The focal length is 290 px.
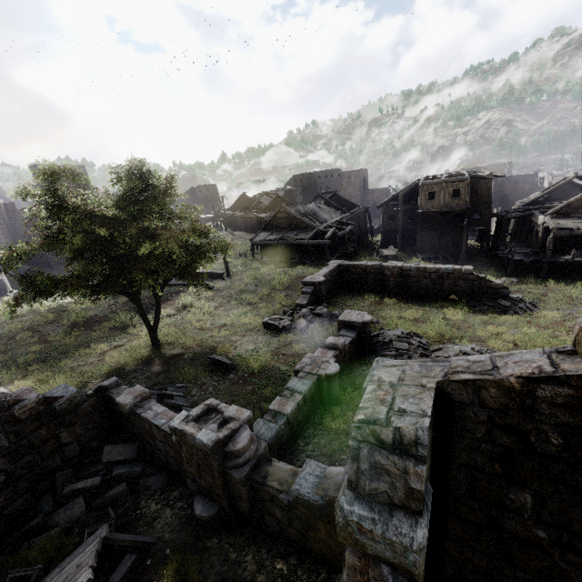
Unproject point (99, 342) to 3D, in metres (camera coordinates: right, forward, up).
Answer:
(-11.56, 17.58, -3.10)

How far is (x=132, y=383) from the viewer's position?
1293cm

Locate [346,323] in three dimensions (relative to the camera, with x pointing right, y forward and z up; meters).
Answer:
(2.84, 15.05, -1.67)

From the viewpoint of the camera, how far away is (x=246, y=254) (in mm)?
39500

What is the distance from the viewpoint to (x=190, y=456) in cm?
667

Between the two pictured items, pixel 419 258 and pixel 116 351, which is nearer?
pixel 116 351

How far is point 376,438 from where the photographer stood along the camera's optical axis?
9.65ft

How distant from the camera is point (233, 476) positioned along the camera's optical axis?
6285 mm

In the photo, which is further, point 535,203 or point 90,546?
point 535,203

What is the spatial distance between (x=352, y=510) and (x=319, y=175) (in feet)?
264

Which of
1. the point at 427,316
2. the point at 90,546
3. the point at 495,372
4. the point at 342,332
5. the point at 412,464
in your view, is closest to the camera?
the point at 412,464

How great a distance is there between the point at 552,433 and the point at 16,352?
22758 millimetres

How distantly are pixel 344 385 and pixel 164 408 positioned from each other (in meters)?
7.35

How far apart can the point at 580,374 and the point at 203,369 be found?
13.6 metres

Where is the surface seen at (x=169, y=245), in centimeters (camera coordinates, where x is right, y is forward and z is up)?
(-517, 1238, 192)

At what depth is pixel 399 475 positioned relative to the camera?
2.84 m

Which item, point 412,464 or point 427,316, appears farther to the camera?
point 427,316

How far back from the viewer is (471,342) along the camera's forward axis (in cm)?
1541

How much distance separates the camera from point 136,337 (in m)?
18.0

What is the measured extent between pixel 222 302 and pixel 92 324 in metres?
8.71

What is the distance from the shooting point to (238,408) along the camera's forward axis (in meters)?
7.27

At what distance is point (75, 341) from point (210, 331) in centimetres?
808

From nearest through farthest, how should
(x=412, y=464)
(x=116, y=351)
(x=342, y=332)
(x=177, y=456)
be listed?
(x=412, y=464)
(x=177, y=456)
(x=342, y=332)
(x=116, y=351)
